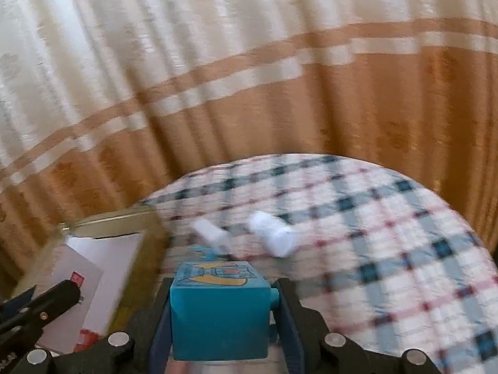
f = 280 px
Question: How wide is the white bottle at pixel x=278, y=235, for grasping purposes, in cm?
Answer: I'd say 3 cm.

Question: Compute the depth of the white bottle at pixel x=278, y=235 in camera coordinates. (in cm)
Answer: 28 cm, roughly.

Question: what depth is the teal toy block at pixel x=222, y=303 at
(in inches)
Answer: That's 4 in.

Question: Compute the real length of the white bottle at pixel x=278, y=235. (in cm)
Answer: I'd put the white bottle at pixel x=278, y=235 at 6 cm.

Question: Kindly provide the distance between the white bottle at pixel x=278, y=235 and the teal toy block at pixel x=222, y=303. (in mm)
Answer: Somewhere around 192 mm.

